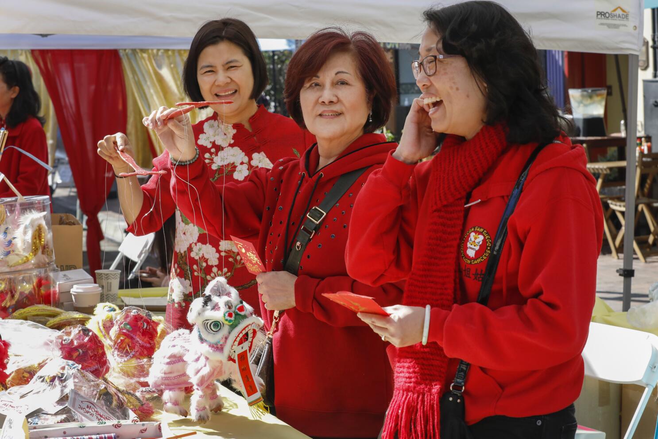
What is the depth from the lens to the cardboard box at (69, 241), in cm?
322.9
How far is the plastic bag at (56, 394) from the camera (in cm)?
156.2
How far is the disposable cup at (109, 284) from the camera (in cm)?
310.5
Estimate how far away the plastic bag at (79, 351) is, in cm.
175.0
